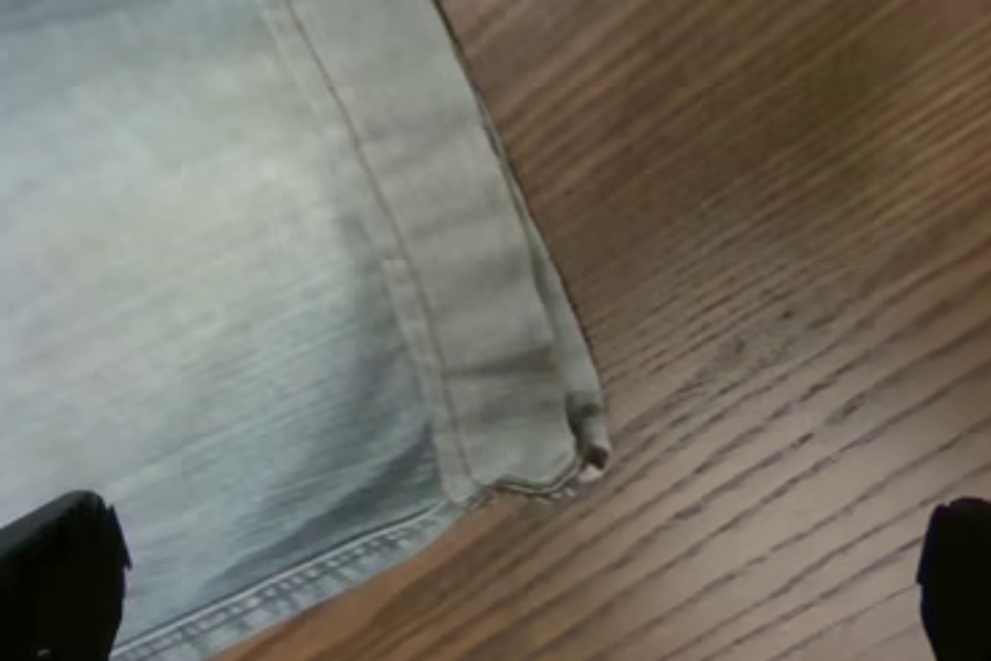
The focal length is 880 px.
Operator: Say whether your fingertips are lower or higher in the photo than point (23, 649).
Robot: higher
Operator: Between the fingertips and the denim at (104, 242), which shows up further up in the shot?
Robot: the denim at (104, 242)
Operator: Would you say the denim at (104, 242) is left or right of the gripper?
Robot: left
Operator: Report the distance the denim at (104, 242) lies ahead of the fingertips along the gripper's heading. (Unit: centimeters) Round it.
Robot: 11
